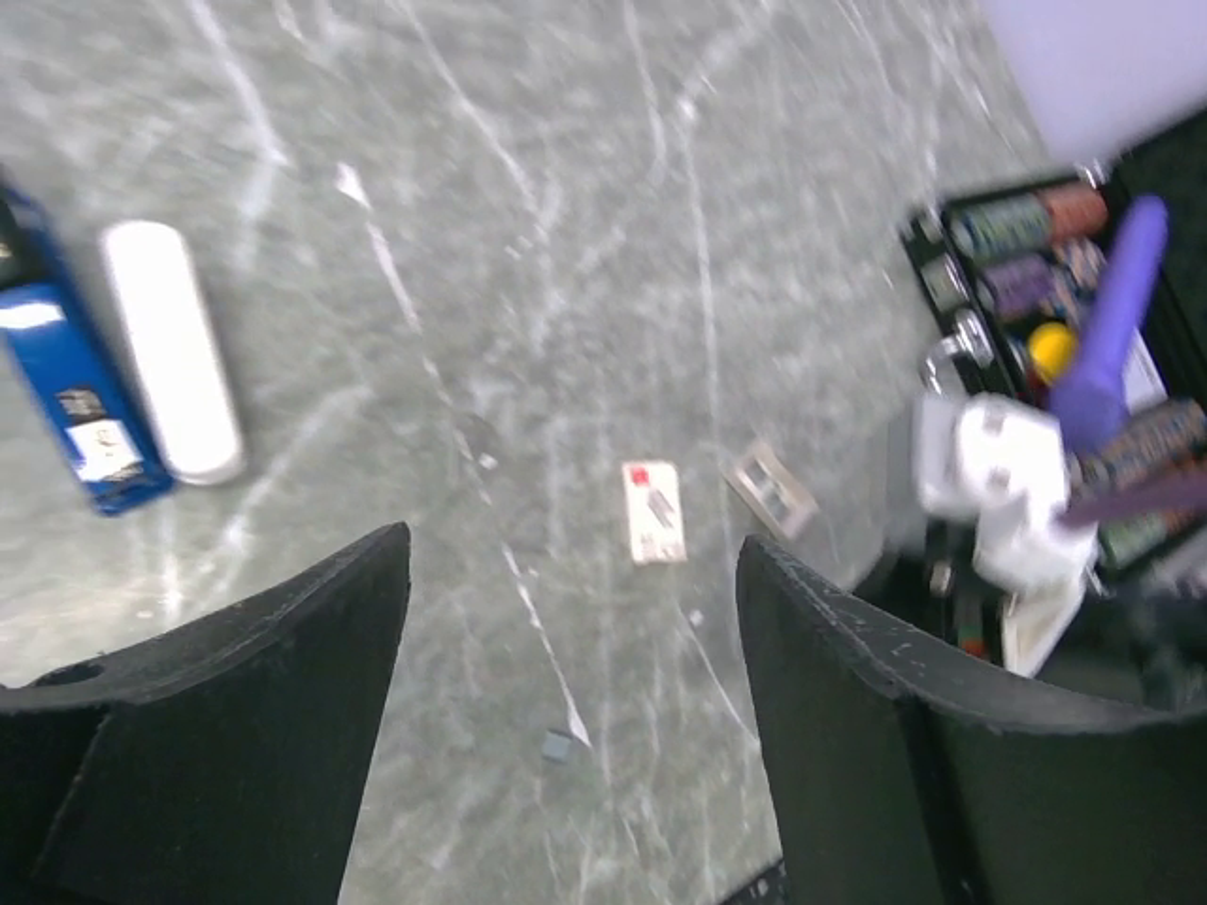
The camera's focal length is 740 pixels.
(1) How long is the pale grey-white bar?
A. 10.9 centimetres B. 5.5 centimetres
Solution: A
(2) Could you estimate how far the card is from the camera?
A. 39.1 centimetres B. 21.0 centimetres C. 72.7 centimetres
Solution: A
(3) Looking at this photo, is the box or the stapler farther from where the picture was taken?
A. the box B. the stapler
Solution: A
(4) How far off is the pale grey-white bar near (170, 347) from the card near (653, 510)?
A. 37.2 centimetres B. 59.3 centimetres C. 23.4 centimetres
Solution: C
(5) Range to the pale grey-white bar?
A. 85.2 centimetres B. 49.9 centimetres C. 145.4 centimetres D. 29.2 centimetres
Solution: D
